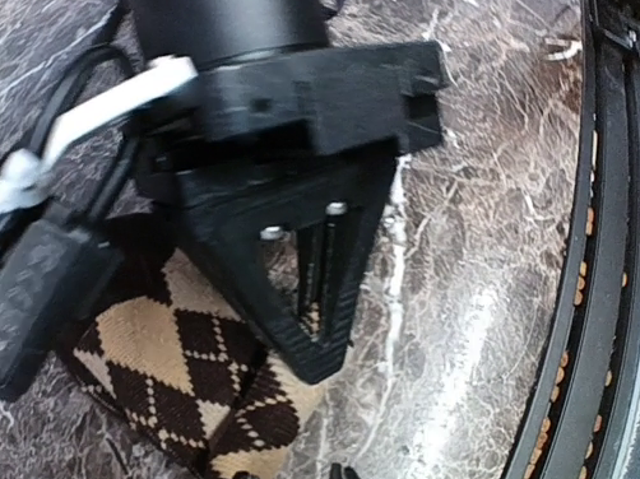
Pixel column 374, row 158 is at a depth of 12.4 centimetres.
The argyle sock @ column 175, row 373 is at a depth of 15.8 centimetres.
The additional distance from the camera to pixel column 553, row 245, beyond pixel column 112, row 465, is 6.0 centimetres.
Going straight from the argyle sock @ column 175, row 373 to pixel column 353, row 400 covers 7.1 centimetres.
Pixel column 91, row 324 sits 16.0 centimetres from the camera.
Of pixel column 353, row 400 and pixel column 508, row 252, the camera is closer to pixel column 353, row 400.
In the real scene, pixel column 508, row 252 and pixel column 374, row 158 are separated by 11.2 centimetres, point to point.
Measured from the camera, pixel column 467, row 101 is 24.3 centimetres away.
